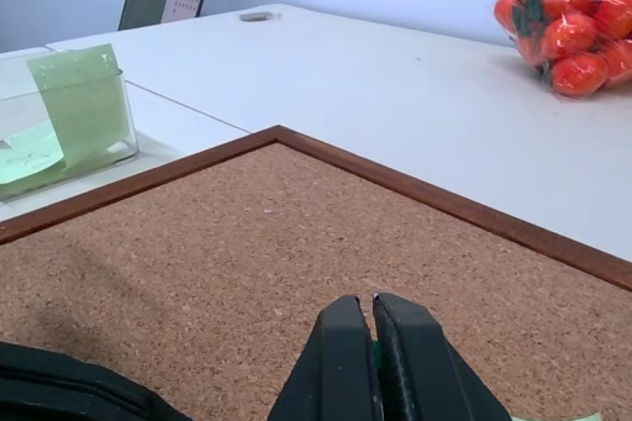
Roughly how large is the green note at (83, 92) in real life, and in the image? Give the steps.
Physical size ≈ 6.1 cm
Edge pixels: (68, 52), (105, 150)
Size in pixels = √((105 − 68)² + (150 − 52)²) = 105 px
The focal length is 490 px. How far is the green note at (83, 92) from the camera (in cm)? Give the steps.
Distance = focal length × physical size ÷ size in pixels = 490 × 6.1 ÷ 105 = 28.5 cm
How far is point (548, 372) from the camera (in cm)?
16.1
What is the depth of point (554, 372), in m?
0.16
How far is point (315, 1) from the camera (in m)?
0.77
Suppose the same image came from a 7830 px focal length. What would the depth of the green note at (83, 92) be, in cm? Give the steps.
Distance = focal length × physical size ÷ size in pixels = 7830 × 6.1 ÷ 105 = 454.9 cm
